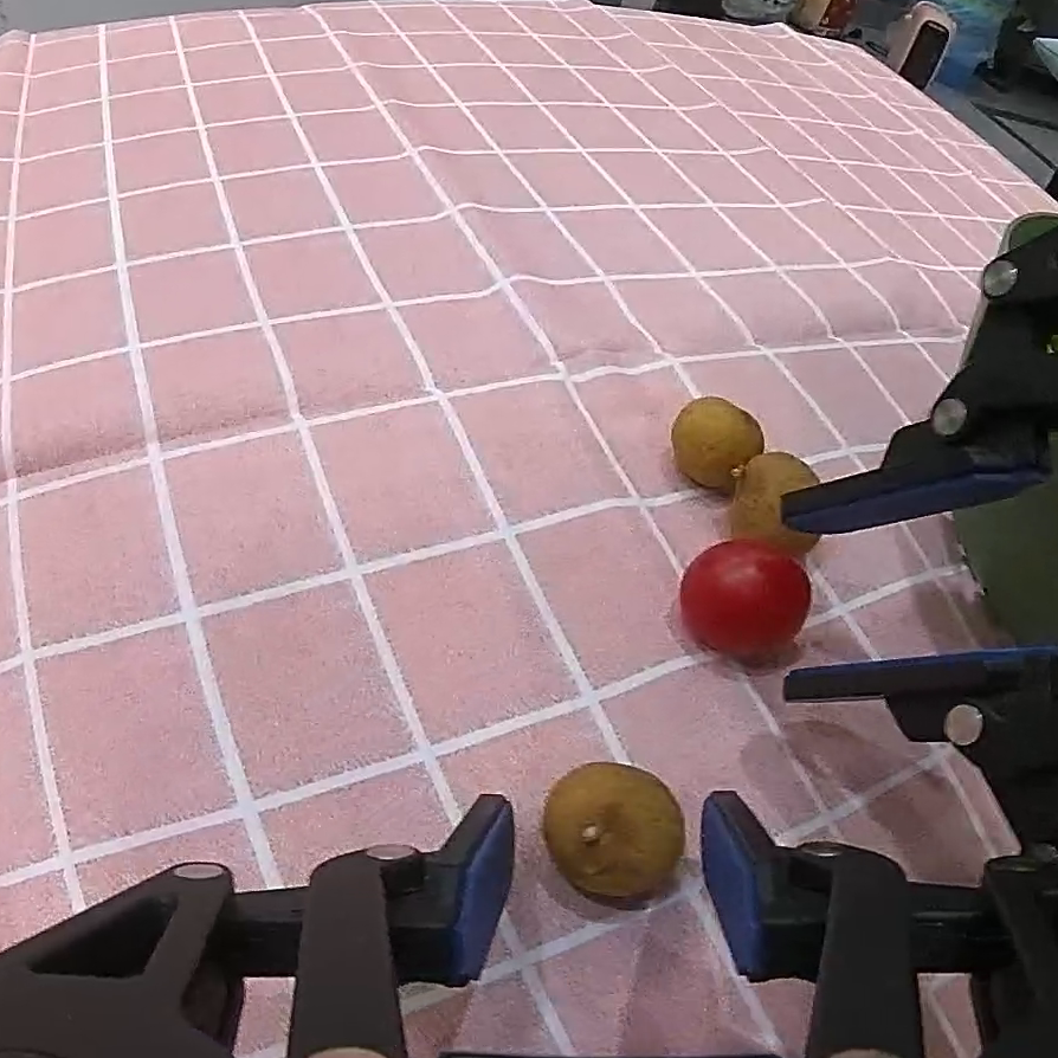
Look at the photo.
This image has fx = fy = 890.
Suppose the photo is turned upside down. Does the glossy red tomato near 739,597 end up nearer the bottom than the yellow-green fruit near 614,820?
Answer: yes
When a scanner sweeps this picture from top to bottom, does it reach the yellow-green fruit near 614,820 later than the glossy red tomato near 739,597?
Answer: yes
